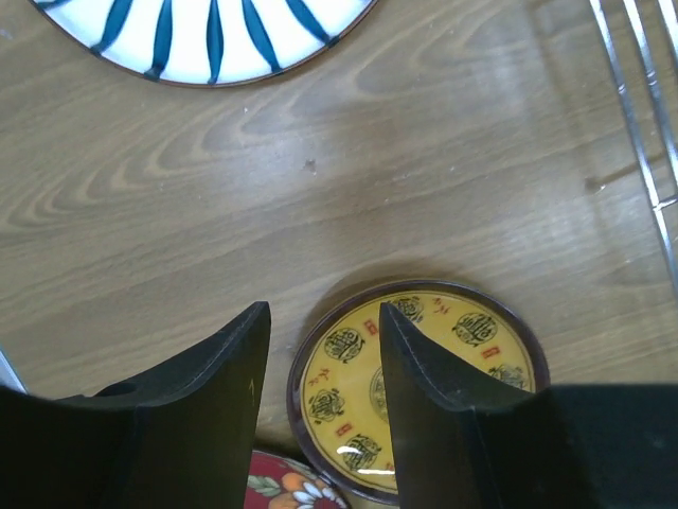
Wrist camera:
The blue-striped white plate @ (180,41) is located 15 cm from the end effector's fingertips.
